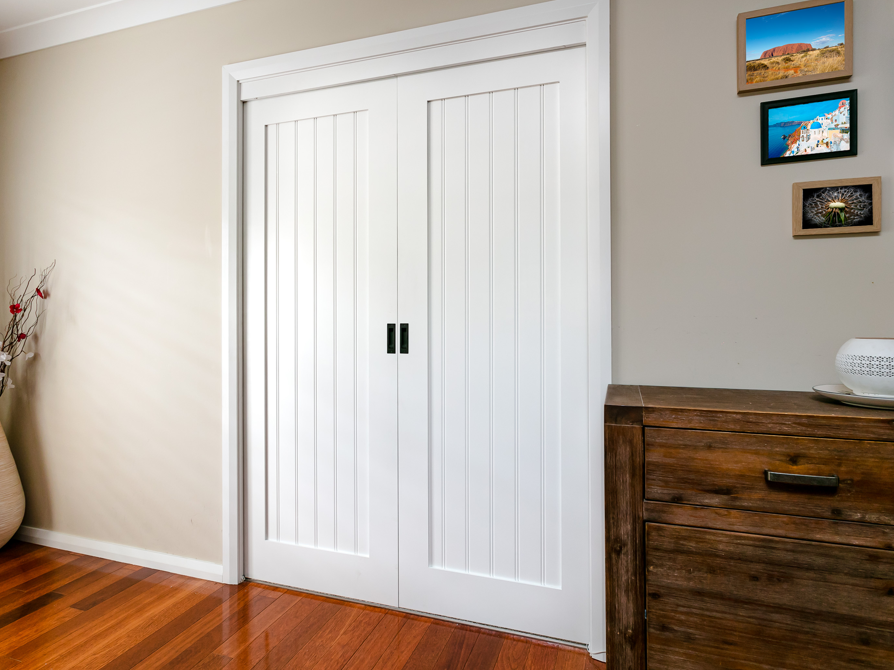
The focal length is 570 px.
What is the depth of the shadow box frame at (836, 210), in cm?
160.9
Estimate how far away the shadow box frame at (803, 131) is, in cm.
165.8
